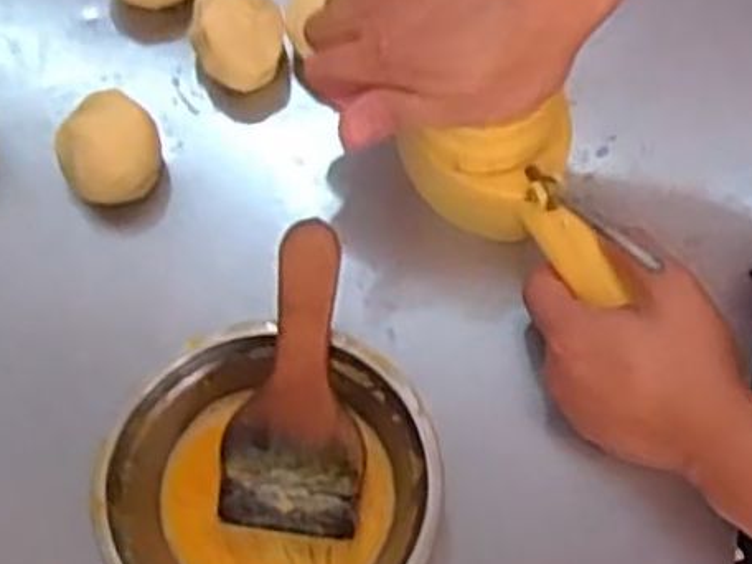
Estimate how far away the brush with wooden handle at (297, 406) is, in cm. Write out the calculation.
Endpoints: (309, 219), (289, 536)
Actual size ~ 16.1 cm
Size in pixels = sqrt((309 - 289)**2 + (536 - 219)**2) = 318 px
Focal length ~ 1060 px
Depth = focal length * actual size / size in pixels = 1060 * 16.1 / 318 = 53.7 cm
